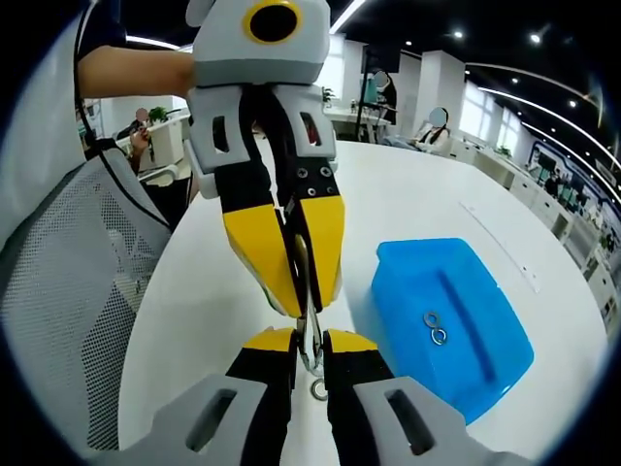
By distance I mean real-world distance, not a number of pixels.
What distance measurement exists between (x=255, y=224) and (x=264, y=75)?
0.293 ft

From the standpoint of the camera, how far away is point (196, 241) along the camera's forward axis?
0.238m

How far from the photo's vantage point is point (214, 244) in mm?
237

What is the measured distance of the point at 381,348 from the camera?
0.151 metres

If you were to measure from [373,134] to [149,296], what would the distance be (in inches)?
96.51

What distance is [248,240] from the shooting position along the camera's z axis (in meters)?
0.075

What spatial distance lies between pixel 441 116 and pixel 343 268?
245.0cm

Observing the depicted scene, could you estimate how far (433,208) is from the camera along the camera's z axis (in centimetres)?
35.7

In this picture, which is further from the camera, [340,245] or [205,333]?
[205,333]

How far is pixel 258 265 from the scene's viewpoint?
0.075m

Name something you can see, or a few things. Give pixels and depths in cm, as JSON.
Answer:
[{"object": "tweezers", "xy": [308, 311], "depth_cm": 8.6}]

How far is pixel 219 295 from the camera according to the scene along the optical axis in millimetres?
181

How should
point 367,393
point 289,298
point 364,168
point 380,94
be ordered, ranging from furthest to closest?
point 380,94 > point 364,168 > point 289,298 > point 367,393

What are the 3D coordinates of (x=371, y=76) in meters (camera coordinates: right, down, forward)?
(0.553, -1.519, 1.427)

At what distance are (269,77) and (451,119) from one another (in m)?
4.755

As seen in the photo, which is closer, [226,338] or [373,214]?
[226,338]

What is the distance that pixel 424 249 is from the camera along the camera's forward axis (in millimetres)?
190

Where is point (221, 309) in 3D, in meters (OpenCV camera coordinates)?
(-0.084, 0.066, 0.170)
